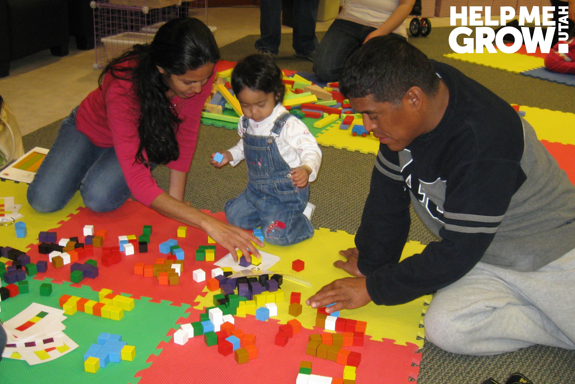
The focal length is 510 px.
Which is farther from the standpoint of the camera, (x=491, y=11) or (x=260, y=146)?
(x=491, y=11)

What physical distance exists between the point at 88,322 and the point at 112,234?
0.60 m

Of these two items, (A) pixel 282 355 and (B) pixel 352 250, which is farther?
(B) pixel 352 250

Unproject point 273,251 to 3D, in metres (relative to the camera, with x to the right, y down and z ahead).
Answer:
(-0.06, 0.25, 2.15)

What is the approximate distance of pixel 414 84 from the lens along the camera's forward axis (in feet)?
4.39

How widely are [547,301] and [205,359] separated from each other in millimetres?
1070

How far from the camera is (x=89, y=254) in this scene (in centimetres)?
204

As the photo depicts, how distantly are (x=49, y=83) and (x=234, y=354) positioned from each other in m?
3.31

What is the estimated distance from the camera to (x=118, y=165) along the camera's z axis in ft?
7.86

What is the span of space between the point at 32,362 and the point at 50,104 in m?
2.58

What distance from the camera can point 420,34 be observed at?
6395 millimetres

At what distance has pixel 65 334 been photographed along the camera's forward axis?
1621mm

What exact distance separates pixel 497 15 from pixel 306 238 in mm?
7789

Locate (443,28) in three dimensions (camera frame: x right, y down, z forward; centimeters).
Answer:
(218, -226, 709)

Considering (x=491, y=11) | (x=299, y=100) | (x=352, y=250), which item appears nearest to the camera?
(x=352, y=250)

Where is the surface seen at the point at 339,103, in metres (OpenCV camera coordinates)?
(0.41, -0.69, 3.97)

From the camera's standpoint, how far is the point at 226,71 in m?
4.05

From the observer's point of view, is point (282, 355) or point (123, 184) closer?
point (282, 355)

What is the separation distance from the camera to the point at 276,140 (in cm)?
215

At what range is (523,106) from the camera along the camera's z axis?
4.09 m

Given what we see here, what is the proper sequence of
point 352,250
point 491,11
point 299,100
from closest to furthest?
point 352,250 → point 299,100 → point 491,11

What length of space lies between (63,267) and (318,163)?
107 centimetres

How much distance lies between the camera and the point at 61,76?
13.9 ft
